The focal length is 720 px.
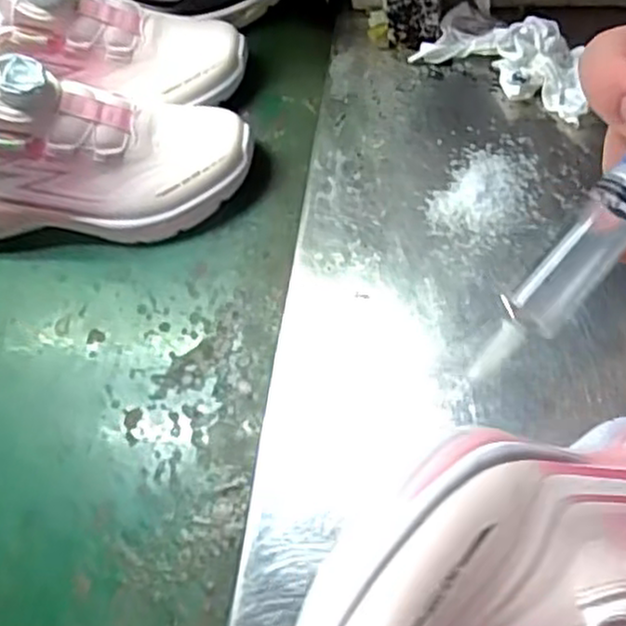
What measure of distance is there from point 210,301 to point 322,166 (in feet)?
0.368

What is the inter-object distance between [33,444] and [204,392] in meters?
0.098

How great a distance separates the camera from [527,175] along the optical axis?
43.9 centimetres

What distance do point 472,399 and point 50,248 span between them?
11.94 inches

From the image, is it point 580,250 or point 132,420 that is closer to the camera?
point 580,250

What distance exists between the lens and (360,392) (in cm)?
40.0

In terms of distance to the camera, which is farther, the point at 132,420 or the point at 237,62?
the point at 237,62

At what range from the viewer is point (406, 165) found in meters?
0.460

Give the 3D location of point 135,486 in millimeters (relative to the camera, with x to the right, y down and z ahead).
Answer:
(-93, 90, 436)

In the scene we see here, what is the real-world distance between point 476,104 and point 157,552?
0.329m

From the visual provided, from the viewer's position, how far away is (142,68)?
51.0cm

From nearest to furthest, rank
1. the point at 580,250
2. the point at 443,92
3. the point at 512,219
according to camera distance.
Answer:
the point at 580,250, the point at 512,219, the point at 443,92

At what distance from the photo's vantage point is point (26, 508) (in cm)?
44.4

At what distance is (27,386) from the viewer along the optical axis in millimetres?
476

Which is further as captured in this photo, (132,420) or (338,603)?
(132,420)

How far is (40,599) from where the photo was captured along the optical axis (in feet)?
1.383

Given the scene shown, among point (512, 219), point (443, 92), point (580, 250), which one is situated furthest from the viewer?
point (443, 92)

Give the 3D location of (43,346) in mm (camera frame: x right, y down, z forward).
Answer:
(-162, 16, 487)

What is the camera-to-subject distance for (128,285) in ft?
1.628

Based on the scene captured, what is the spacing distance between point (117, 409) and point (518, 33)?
0.349 meters

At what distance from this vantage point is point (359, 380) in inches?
15.81

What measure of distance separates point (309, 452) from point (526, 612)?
20.1 centimetres

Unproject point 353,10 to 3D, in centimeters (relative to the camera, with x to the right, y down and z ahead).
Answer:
(3.0, -23.1, 52.2)
